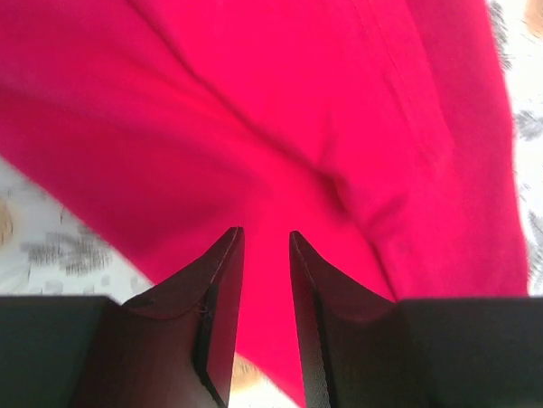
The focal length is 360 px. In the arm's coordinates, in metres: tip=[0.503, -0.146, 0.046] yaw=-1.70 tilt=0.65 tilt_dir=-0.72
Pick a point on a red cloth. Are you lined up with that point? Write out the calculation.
Red cloth: pixel (331, 107)
Spot straight below the gripper: (239, 210)
Offset right in the image: about 0.045 m
Offset up in the image: about 0.049 m
Image right, in the arm's axes = (cos(yaw), sin(yaw)) = (cos(-1.70), sin(-1.70)) = (-0.129, -0.992)
Image up, in the arm's axes = (-sin(yaw), cos(yaw)) = (0.992, -0.129)
Move = offset right * image right + offset up * image up = 0.045 * (-0.129, -0.992) + 0.049 * (0.992, -0.129) = (0.043, -0.051) m
Target = tip + move = (0.503, -0.146) + (0.043, -0.051) = (0.546, -0.197) m
Distance to move = sqrt(0.043^2 + (-0.051)^2) = 0.067 m
Lined up (within 0.02 m)? 0.067 >= 0.02, so no
